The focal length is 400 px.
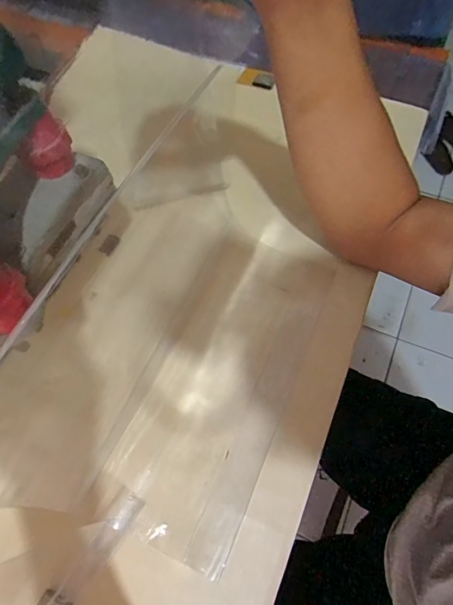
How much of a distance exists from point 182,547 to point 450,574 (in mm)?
309

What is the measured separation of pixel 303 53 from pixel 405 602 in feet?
1.789

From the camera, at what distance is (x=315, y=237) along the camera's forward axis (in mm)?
409

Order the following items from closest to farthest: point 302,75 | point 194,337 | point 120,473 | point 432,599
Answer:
point 302,75 → point 120,473 → point 194,337 → point 432,599

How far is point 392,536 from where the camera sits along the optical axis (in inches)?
19.46

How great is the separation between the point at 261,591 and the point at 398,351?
3.658ft

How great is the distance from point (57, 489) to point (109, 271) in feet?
0.652

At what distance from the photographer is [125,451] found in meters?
0.329

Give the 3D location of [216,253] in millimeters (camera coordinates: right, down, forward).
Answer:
(-10, -50, 412)

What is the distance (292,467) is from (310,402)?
0.178 feet

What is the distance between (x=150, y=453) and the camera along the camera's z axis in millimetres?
326

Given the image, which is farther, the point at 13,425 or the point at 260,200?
the point at 260,200

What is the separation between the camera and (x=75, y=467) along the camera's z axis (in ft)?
1.076

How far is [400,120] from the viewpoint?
1.707 ft

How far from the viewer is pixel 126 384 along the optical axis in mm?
353

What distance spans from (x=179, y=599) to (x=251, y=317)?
220 millimetres

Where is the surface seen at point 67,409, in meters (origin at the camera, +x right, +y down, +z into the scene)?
(-0.136, 0.091, 0.349)

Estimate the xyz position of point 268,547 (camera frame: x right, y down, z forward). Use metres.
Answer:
(0.031, 0.178, 0.297)

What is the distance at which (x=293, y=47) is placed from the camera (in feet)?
0.771

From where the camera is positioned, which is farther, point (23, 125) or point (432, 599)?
point (432, 599)

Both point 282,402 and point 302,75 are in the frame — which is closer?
point 302,75

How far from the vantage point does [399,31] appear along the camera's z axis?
549 millimetres

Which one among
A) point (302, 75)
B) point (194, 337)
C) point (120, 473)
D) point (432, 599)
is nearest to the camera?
point (302, 75)
